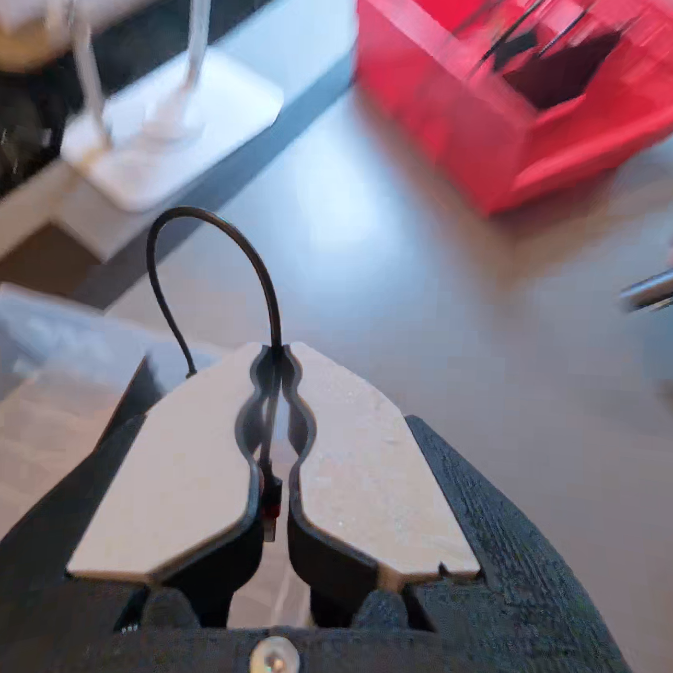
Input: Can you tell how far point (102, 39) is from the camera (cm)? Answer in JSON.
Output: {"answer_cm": 177.8}
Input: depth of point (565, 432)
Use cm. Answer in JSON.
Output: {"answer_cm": 35.6}
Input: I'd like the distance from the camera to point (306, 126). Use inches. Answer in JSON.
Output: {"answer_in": 20.1}
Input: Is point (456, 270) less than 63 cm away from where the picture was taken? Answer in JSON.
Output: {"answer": true}
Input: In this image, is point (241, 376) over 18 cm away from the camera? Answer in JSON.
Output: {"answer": false}
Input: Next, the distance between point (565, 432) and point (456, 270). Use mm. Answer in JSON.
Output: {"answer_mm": 169}
